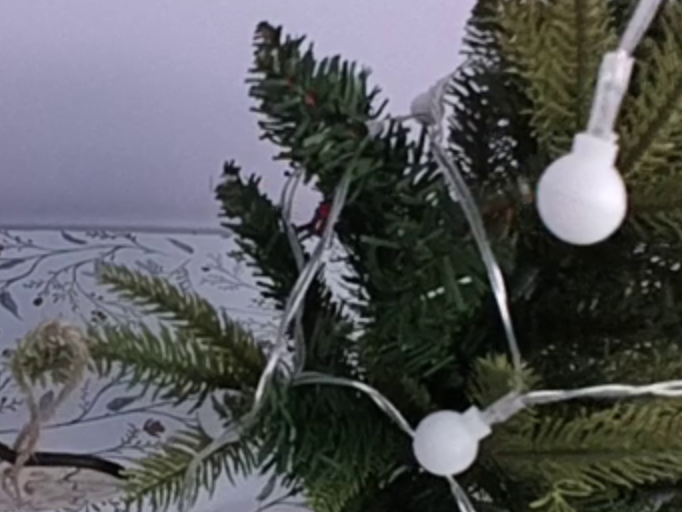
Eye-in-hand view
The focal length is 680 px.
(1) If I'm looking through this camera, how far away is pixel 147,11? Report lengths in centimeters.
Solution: 52.2 cm
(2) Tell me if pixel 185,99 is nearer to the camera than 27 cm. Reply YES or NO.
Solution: NO
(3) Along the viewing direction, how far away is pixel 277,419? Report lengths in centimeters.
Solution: 19.6 cm
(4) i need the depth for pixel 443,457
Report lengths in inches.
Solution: 6.1 in
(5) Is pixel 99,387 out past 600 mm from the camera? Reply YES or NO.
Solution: NO
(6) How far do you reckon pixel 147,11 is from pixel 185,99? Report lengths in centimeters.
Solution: 9.7 cm
